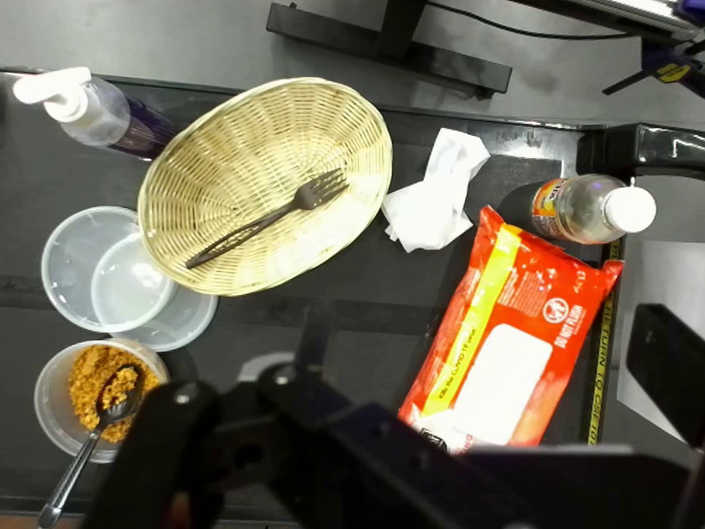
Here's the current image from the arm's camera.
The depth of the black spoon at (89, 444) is 510 mm.
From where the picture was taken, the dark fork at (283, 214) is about 513 mm away.
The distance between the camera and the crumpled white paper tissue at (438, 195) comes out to 520 mm.
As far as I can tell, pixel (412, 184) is 537 mm from the camera.
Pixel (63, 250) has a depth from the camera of 524 mm.
